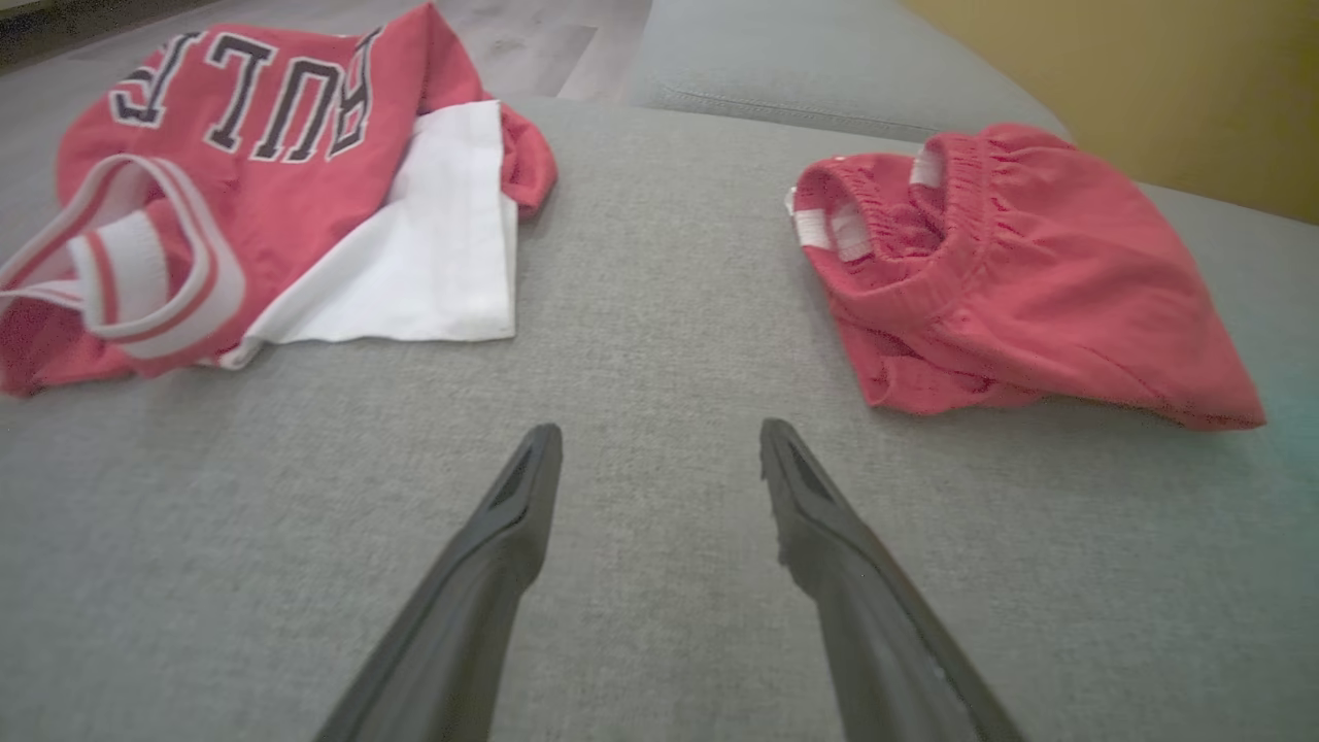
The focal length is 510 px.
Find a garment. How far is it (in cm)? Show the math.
Pixel: (1005, 264)
Edge pixels: (810, 260), (1202, 282)
Apparent size = √((1202 − 810)² + (282 − 260)²) = 393 px
Physical size ≈ 13.8 cm
Distance = focal length × physical size ÷ apparent size = 510 × 13.8 ÷ 393 = 17.9 cm
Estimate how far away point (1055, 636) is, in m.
0.141
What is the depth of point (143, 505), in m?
0.142
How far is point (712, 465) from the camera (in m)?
0.163
